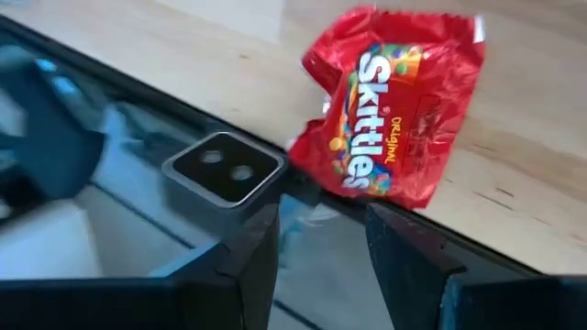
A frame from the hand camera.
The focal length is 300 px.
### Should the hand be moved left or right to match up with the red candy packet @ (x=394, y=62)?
right

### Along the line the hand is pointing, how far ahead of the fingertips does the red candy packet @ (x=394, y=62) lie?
about 20 millimeters

